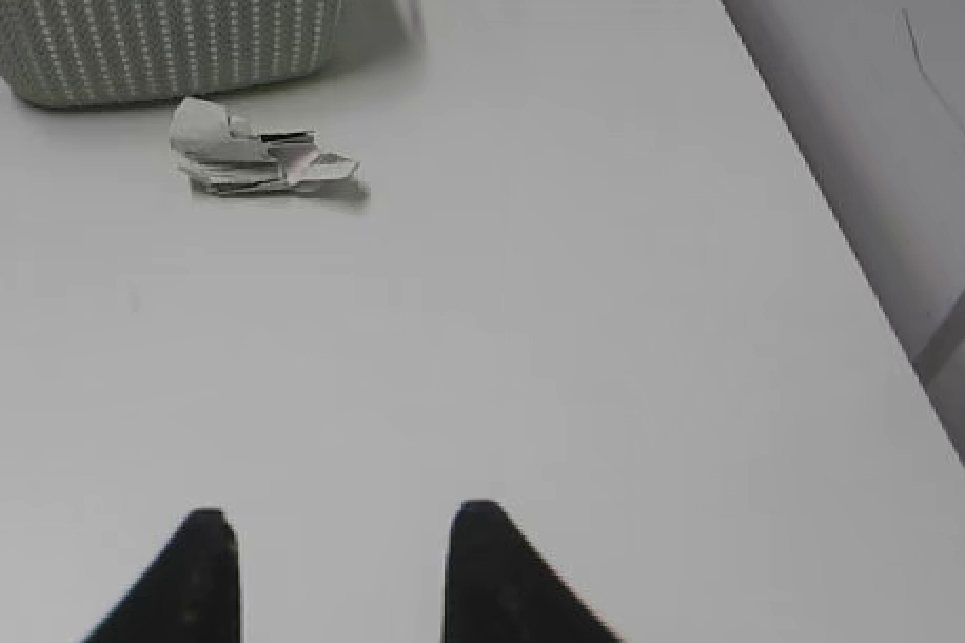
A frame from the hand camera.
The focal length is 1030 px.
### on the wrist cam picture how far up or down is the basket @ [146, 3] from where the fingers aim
up 3.1 centimetres

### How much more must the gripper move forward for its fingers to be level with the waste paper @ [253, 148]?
38.1 centimetres

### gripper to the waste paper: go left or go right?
left

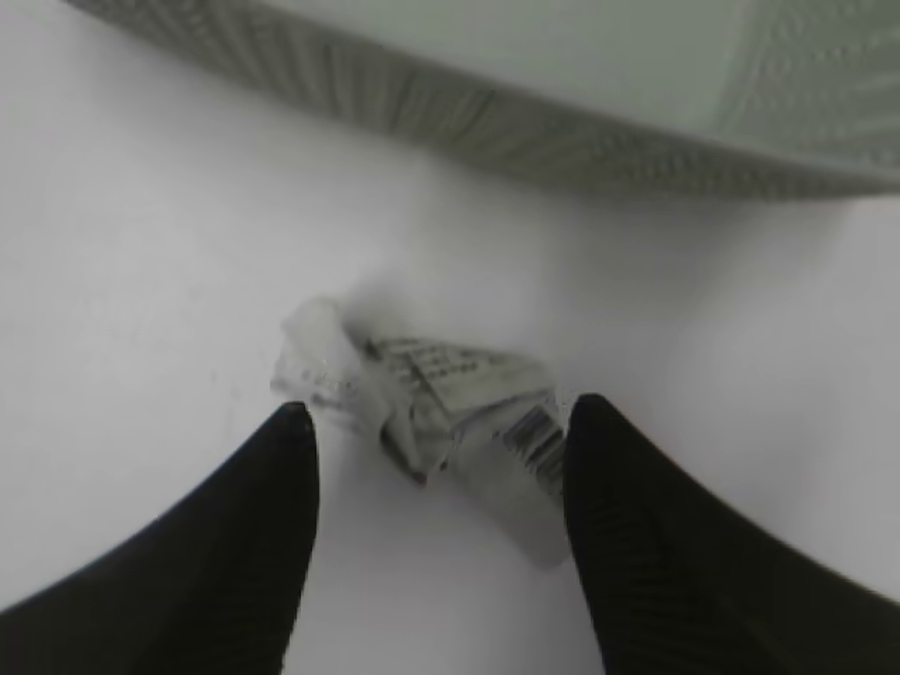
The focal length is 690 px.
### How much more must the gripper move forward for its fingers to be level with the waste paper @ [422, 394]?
3.2 centimetres

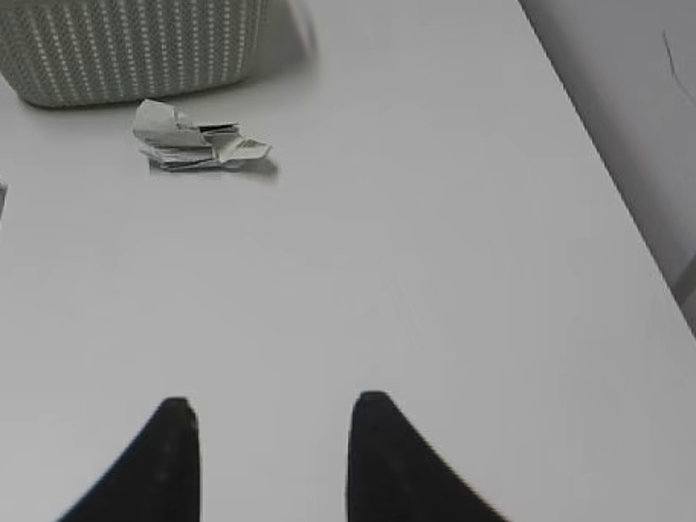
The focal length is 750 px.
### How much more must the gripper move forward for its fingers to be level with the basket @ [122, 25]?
40.4 centimetres

